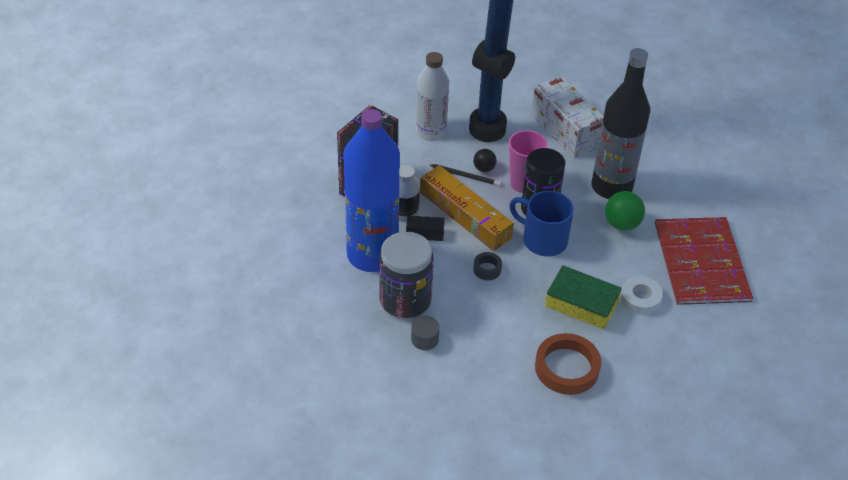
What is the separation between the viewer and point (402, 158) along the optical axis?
2179mm

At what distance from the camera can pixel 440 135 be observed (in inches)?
86.97

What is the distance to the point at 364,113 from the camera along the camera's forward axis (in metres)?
1.794

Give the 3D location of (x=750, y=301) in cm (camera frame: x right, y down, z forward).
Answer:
(54.3, 10.2, 196.9)

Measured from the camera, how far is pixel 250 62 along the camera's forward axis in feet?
7.720

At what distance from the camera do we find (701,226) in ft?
6.794

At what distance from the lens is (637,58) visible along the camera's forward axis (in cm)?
191.7

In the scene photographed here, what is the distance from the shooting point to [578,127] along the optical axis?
84.36 inches

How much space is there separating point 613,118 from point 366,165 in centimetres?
45.3

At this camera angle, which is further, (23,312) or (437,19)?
(437,19)

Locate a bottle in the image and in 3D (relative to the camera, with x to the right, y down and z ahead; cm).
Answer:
(623,131), at (33.7, -18.3, 200.1)

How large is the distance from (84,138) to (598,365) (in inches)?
40.88

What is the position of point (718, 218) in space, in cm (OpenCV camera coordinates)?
(51.8, -3.8, 208.5)

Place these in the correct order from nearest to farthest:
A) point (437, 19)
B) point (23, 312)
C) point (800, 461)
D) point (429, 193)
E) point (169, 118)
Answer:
point (800, 461)
point (23, 312)
point (429, 193)
point (169, 118)
point (437, 19)

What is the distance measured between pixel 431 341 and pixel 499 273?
19.5 cm

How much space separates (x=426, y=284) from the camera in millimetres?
1881

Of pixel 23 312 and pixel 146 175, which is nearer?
pixel 23 312

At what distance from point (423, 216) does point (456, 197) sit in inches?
2.69
